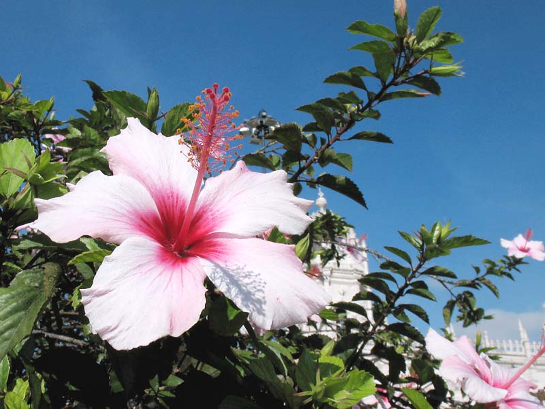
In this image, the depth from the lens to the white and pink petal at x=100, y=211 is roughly 270 mm.
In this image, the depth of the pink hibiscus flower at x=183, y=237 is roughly 295 mm.
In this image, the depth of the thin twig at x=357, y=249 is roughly 493 mm.
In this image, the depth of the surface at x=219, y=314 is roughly 277 mm.
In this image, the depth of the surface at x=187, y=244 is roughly 295 mm.
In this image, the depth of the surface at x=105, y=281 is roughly 247 mm.
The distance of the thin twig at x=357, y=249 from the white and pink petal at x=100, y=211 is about 269 mm.
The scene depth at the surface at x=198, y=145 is 308 mm.
